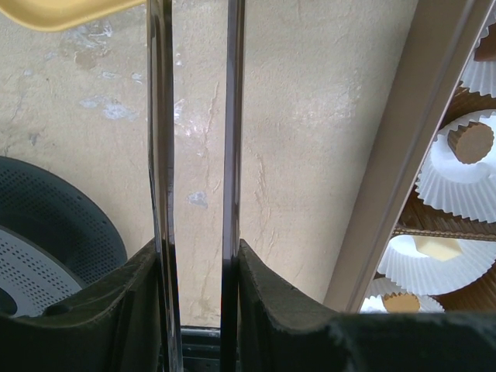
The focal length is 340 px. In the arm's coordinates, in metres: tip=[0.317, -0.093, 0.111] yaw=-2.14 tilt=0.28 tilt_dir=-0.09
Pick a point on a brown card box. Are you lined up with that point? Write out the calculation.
Brown card box: pixel (399, 162)
Going straight down, the gripper lands at: (226, 141)
Gap right in the image ≈ 0.098 m
Gap up in the image ≈ 0.016 m (measured in the arm's xy plane; from this camera angle, the point appears below the landing spot)
Image right, in the arm's axes = (cos(yaw), sin(yaw)) = (cos(-2.14), sin(-2.14)) = (-0.539, -0.842)
Image up, in the arm's axes = (-sin(yaw), cos(yaw)) = (0.842, -0.539)
Move = gap right * image right + gap up * image up = 0.098 * (-0.539, -0.842) + 0.016 * (0.842, -0.539) = (-0.039, -0.091) m
New position = tip + move = (0.317, -0.093) + (-0.039, -0.091) = (0.278, -0.184) m
Length of the move = sqrt((-0.039)^2 + (-0.091)^2) = 0.099 m
Lined up (within 0.02 m)? 0.099 >= 0.02, so no
